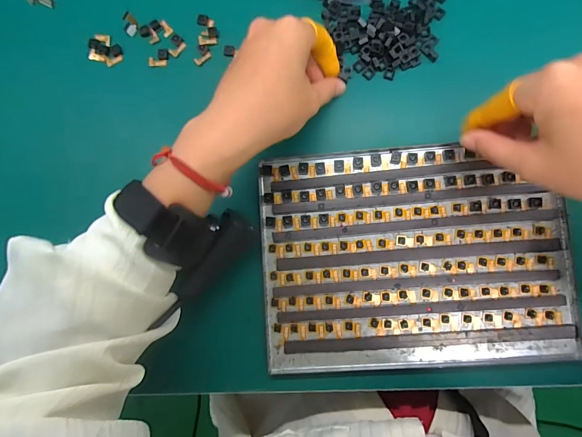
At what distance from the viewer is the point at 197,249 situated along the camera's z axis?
0.258 m

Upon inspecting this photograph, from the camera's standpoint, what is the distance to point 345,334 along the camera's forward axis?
28.8 centimetres

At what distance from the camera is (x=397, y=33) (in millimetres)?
295

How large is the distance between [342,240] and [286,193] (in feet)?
0.208

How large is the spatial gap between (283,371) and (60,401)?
15.3cm

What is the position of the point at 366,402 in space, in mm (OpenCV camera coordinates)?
(71, 170, 318)

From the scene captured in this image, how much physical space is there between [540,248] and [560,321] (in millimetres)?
59

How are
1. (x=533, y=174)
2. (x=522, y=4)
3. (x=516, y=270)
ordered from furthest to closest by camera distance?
(x=522, y=4), (x=516, y=270), (x=533, y=174)

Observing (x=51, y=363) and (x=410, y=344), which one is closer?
(x=51, y=363)

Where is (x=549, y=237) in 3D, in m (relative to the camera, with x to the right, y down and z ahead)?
(0.212, 0.016, 0.271)

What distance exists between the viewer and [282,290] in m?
0.299

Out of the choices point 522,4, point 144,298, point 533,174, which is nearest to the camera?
point 533,174

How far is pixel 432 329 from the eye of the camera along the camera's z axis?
0.912 ft

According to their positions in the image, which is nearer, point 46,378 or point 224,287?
point 46,378

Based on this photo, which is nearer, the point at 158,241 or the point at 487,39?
the point at 158,241

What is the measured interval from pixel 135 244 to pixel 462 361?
258 millimetres

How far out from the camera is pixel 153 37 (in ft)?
1.100

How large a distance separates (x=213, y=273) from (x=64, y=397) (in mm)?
114

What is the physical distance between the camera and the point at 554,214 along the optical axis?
265 mm

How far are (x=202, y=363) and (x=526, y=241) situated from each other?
285 mm

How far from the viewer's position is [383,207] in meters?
0.292

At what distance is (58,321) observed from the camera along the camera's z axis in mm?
206

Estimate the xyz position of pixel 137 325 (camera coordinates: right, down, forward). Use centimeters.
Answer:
(-10.0, 7.1, 23.9)
